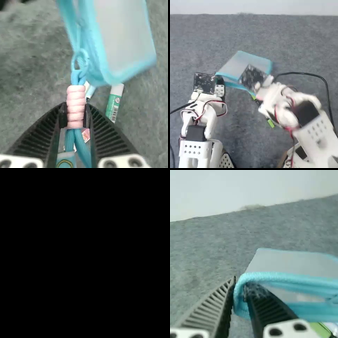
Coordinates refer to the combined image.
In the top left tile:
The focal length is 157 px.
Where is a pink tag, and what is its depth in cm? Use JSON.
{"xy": [76, 94], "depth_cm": 13.5}
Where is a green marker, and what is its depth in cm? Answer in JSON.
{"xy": [113, 103], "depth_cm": 27.8}
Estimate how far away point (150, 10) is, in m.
0.34
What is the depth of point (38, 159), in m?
0.07
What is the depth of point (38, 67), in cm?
26.8
